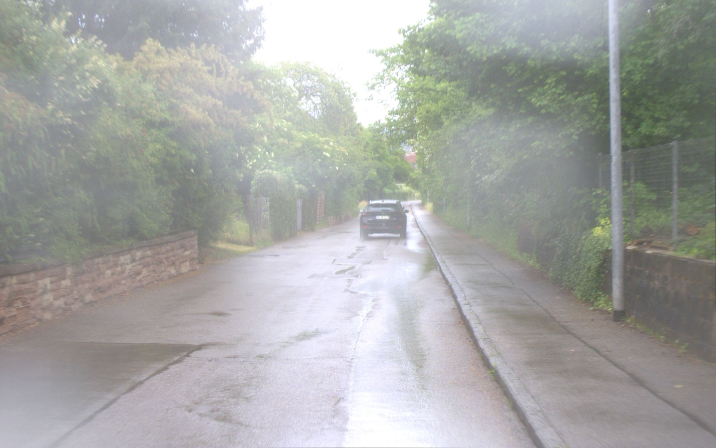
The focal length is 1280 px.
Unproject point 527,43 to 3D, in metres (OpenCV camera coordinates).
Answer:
(2.38, -2.42, 17.69)

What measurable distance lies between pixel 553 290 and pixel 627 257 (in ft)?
18.2

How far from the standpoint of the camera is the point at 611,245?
53.1ft

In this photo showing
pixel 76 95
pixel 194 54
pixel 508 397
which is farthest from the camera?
pixel 194 54

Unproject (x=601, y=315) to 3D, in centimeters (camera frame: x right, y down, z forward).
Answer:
(297, 115, 1539)

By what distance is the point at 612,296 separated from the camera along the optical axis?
624 inches

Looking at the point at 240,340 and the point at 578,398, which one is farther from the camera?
the point at 240,340

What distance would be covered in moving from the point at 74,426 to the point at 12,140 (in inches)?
212

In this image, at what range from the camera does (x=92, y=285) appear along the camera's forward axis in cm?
1717

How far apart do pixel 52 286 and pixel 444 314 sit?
5430 mm

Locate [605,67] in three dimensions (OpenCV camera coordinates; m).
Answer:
(3.37, -2.04, 17.26)

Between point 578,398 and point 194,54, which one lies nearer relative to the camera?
point 578,398

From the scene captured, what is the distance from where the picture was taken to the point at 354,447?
8051mm

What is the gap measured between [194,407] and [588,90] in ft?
33.4

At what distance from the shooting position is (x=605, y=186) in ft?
62.2

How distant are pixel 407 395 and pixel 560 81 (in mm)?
8409

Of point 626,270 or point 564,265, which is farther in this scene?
point 564,265

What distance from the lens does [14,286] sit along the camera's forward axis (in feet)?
45.6

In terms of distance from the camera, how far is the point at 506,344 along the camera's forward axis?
12656 mm

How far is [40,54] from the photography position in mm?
14992

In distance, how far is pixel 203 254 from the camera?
25285mm

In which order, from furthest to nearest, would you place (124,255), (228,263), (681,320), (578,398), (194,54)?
1. (228,263)
2. (194,54)
3. (124,255)
4. (681,320)
5. (578,398)

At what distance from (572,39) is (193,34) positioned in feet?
31.9
